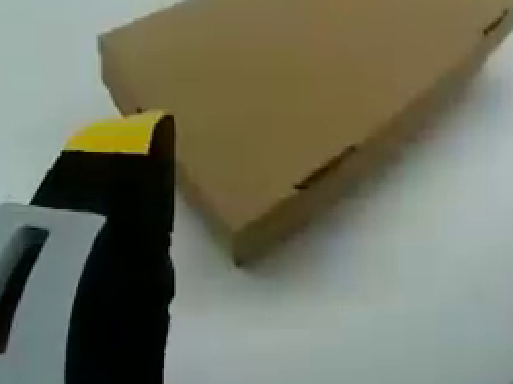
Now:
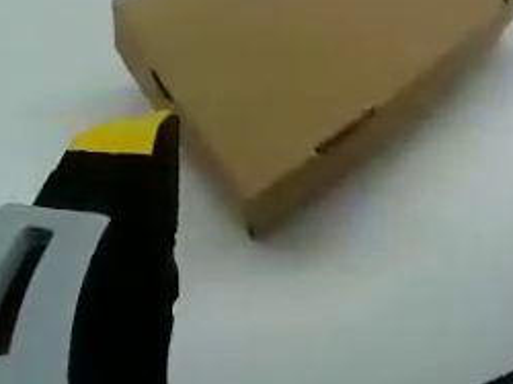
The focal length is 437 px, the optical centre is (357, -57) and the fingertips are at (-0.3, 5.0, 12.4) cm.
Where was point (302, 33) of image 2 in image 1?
[284, 70]
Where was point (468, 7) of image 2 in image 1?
[449, 40]
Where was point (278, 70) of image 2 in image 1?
[261, 106]
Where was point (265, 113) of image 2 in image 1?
[249, 149]
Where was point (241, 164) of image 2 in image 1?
[226, 197]
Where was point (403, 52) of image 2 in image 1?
[383, 87]
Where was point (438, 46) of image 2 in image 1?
[418, 82]
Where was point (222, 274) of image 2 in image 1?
[211, 299]
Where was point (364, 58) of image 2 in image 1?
[344, 95]
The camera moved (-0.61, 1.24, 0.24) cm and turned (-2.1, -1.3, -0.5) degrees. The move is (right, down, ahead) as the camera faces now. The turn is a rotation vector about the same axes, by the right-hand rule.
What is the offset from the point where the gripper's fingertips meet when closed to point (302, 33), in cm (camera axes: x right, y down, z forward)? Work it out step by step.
Same point in image 1: (284, 70)
Lens distortion: too large to triangulate
Depth by eye ≈ 24.8 cm
Right of the camera ≈ -3.2 cm
Down from the camera ≈ 5.3 cm
From the fingertips = (right, down, depth) - fingertips = (-3.2, 5.3, 24.8) - (-0.3, 5.0, 12.4) = (-2.9, 0.3, 12.4) cm
Between the fingers? no
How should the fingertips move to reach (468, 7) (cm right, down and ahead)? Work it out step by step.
Same point in image 1: (449, 40)
Lens distortion: small
Corrected for the turn = (449, 40) rotated by (2.1, 1.3, 0.5) degrees = (458, 25)
Shift in y = 25 - 7 = 18 px
Pixels from centre = 25 - (-57) = 82 px
Depth = (focal length · move down - pixels from centre · move ahead) / shift = (437 · 1.24 - 82 · 0.24) / 18 = (541.88 - 19.68) / 18 = 522.2 / 18 = 29.0 cm
Right of the camera ≈ 7.6 cm
Down from the camera ≈ 4.4 cm
From the fingertips = (right, down, depth) - fingertips = (7.6, 4.4, 29.0) - (-0.3, 5.0, 12.4) = (7.9, -0.6, 16.6) cm
Between the fingers? no
